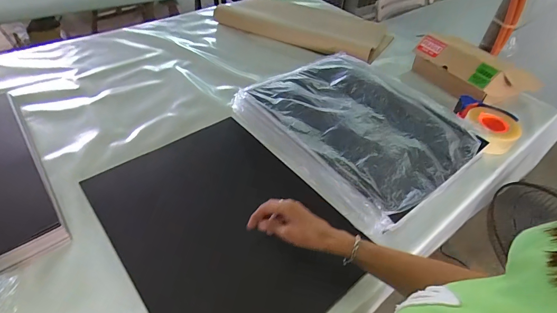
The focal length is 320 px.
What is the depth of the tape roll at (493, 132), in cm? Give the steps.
Endpoints: (465, 119), (515, 119)
Real size ≈ 13.0 cm
Size in pixels = 515 - 465 = 50 px
Distance = focal length × real size / size in pixels = 320 × 13.0 / 50 = 83.2 cm
